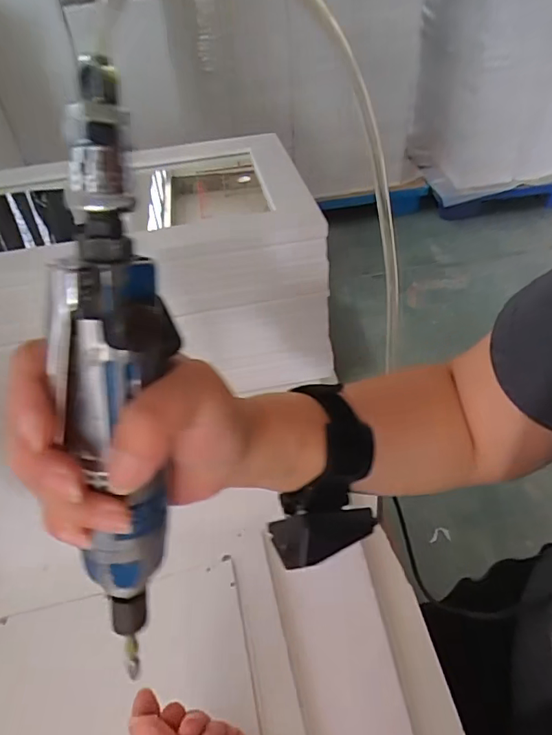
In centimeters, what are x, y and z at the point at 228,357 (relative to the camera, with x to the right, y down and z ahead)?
(-5.1, -1.1, 52.4)

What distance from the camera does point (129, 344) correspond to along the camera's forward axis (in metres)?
0.178

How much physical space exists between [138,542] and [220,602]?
0.206 m

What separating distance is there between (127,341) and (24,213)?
0.518m

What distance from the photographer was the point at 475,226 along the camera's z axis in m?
2.606

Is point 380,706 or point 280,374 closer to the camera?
point 380,706

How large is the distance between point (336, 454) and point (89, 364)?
161mm

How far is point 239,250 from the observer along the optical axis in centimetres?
44.9

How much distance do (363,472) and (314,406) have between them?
0.052 metres

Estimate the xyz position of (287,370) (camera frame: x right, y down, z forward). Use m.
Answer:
(0.013, 0.003, 0.549)

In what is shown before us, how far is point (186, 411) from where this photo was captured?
0.190 m

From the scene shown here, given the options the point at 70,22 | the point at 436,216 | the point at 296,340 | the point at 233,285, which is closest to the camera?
the point at 233,285

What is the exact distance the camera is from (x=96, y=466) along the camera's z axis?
194 millimetres

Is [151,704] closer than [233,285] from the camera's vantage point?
Yes

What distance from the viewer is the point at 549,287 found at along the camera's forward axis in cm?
30.3

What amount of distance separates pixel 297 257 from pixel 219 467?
27.6cm

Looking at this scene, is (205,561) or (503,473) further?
(205,561)

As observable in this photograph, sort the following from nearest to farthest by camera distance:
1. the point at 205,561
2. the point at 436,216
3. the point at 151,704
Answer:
the point at 151,704 → the point at 205,561 → the point at 436,216

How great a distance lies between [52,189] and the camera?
1.845 ft

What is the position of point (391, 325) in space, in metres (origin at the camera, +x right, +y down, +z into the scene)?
(0.089, -0.032, 0.381)

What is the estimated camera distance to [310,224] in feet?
1.473

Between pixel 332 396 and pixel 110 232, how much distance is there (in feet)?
0.558

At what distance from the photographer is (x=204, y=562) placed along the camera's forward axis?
0.398 meters
